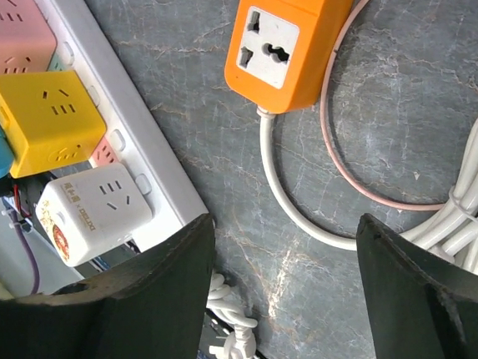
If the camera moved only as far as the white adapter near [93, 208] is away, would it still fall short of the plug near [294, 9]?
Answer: No.
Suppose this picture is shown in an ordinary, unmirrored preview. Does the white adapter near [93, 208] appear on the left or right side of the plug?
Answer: Left.
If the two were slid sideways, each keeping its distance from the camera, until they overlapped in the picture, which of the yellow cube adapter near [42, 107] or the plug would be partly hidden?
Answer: The yellow cube adapter.
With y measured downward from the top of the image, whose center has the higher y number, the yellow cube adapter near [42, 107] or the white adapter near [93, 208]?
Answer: The white adapter.
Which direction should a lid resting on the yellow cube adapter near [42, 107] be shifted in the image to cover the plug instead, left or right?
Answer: Right.
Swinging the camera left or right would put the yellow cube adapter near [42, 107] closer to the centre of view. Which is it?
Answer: Left.
